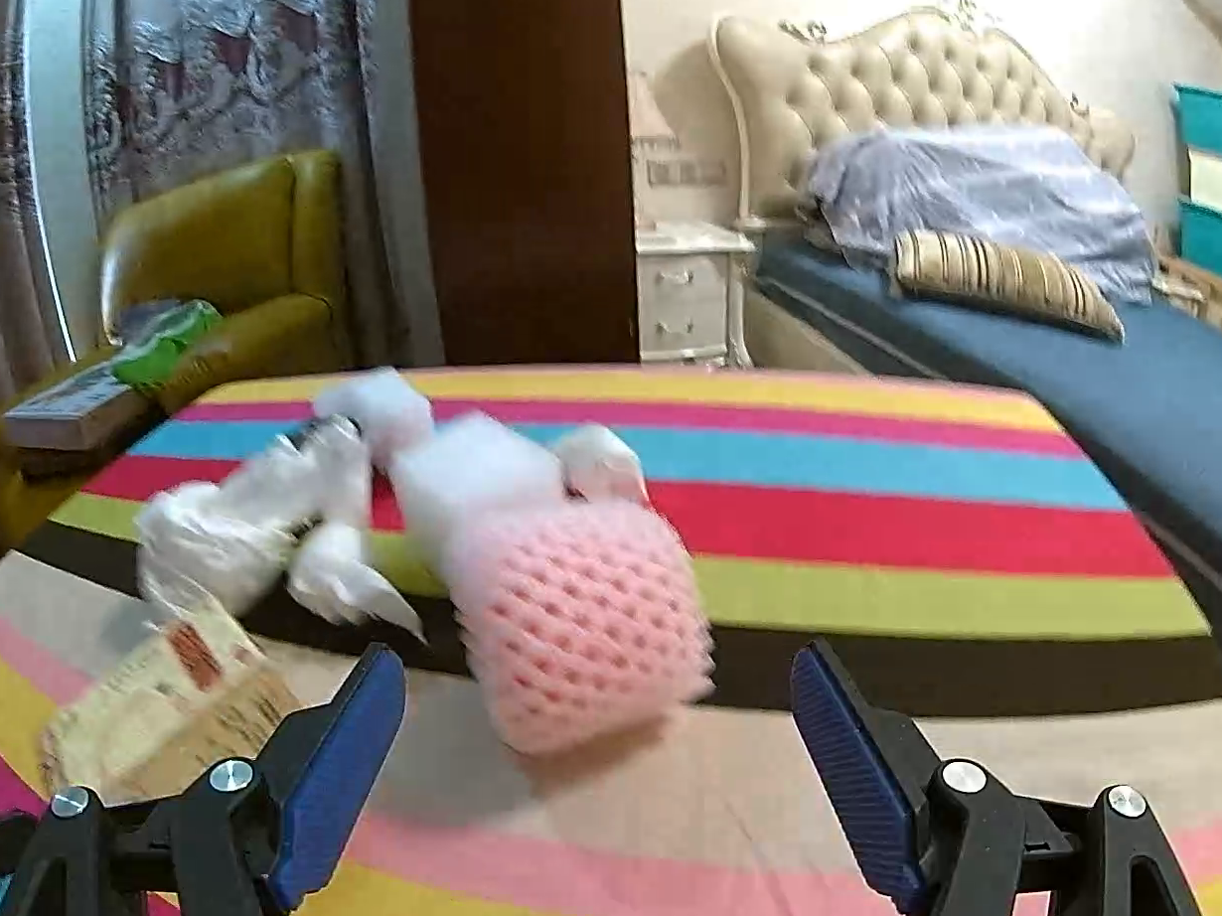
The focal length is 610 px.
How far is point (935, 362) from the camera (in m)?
1.010
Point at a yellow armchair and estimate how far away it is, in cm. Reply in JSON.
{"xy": [247, 241], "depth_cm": 131.3}
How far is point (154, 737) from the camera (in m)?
0.137
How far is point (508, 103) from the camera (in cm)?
63.8
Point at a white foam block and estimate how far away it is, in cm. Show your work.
Pixel: (474, 471)
Edge pixels: (405, 524), (534, 442)
Apparent size = sqrt((534 - 405)^2 + (524 - 442)^2) = 153 px
Actual size ≈ 6.3 cm
Depth = focal length * actual size / apparent size = 610 * 6.3 / 153 = 25.1 cm
